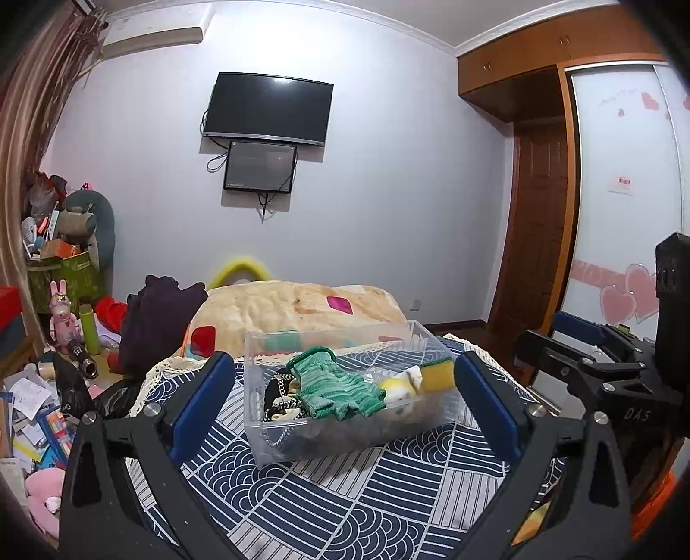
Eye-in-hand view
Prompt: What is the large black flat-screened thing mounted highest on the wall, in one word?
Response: Television

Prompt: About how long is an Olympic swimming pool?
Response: 50 metres

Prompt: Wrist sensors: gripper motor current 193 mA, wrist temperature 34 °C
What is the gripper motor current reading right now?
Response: The gripper motor current is 193 mA.

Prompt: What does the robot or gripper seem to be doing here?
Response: It seems to be handling or sorting the items in a clear plastic bin.

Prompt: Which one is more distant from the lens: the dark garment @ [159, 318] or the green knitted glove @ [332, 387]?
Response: The dark garment.

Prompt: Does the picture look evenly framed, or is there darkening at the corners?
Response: Dark at the corners

